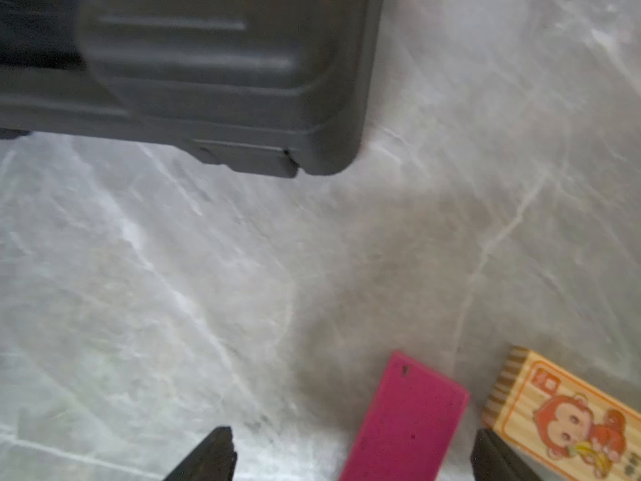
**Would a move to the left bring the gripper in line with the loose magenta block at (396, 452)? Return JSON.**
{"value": false}

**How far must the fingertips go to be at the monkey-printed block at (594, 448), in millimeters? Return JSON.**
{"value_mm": 77}

